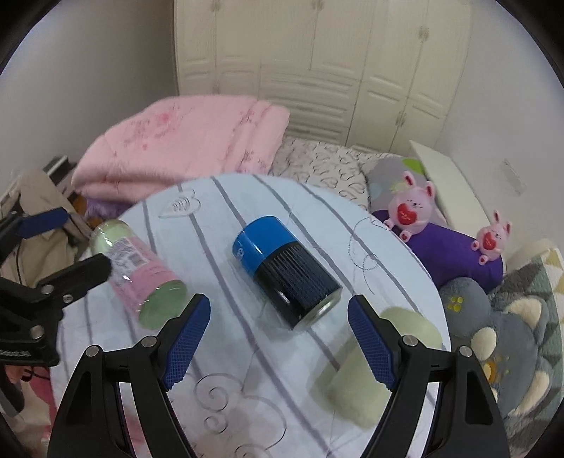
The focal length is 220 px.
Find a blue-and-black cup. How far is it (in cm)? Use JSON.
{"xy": [286, 275], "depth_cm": 18.9}
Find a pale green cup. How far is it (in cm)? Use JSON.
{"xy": [358, 391], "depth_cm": 13.0}
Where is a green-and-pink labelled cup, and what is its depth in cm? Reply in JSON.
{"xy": [138, 273], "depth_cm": 17.2}
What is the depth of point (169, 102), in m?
1.047
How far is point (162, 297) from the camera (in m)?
0.180
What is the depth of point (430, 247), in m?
0.481
